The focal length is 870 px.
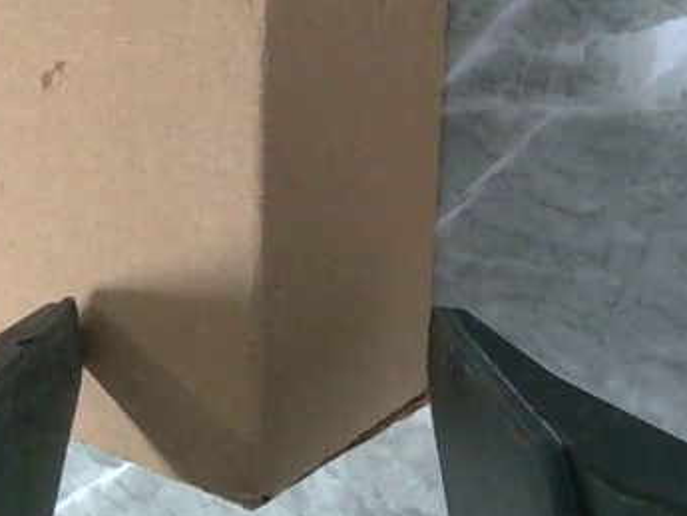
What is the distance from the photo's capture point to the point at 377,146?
15.0cm

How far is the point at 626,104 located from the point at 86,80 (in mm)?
93

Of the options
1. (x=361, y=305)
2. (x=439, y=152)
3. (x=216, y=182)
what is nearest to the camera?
(x=216, y=182)

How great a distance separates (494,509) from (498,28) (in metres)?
0.094

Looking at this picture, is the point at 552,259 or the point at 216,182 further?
the point at 552,259

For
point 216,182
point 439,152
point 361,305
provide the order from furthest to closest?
point 439,152
point 361,305
point 216,182

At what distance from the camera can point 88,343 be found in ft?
0.488

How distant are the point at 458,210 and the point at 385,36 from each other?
0.042 meters

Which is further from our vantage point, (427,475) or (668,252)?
(427,475)

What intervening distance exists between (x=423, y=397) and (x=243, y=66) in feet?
0.289

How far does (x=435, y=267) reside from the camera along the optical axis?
7.08 inches

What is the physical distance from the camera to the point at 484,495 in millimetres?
111

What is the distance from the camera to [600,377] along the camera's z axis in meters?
0.165

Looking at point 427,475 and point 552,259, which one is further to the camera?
point 427,475

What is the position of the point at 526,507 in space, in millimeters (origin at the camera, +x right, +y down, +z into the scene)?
(19, 26, 92)

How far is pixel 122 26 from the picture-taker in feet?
0.437

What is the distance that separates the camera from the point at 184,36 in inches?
5.01

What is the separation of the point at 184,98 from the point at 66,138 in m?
0.027

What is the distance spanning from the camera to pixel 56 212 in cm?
14.8

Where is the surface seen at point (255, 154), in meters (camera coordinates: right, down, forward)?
(-0.013, -0.015, 0.124)

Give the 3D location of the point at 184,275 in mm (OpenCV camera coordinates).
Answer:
(-25, 3, 135)

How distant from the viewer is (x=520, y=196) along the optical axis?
0.167 metres

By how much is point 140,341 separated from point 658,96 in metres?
0.097
